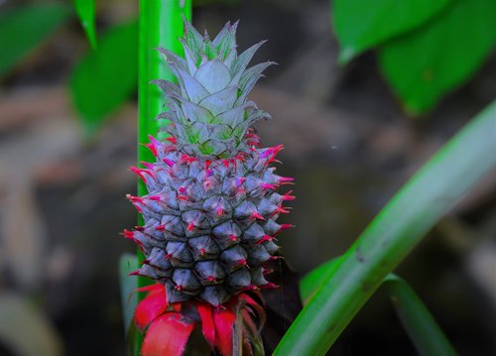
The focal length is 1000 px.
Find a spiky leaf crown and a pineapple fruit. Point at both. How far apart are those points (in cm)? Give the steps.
Spiky leaf crown: pixel (211, 93), depth ≈ 54.7 cm
Pineapple fruit: pixel (209, 178), depth ≈ 53.9 cm
Difference across the image ≈ 4.6 cm
Depth difference = 54.7 − 53.9 = 0.8 cm
Straight-line distance = √(difference across the image² + depth difference²) = √(4.6² + 0.8²) = 4.7 cm
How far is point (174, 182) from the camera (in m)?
0.55
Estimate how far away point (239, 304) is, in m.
0.56
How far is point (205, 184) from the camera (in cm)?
53.5
